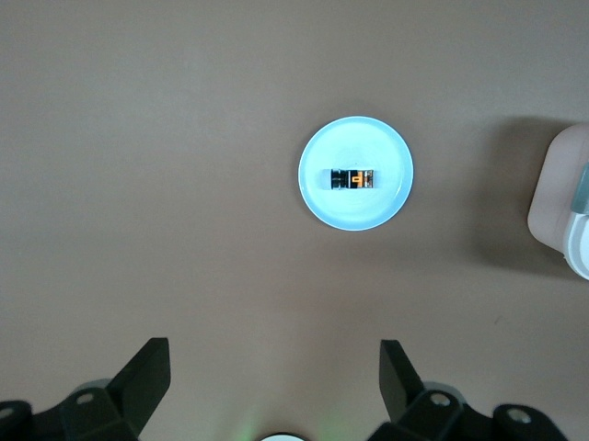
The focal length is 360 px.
Question: I want to know how far the blue plate located at (355, 174) is from the camera. Use m. Digits only.
Answer: 0.566

Question: For my depth test, please say which of the point at (166, 100) and the point at (375, 406) is the farther object.
Answer: point at (375, 406)

Question: Tell me the distance between the point at (258, 216) and the blue plate located at (355, 174). Use m. Digits only.
Answer: 0.183

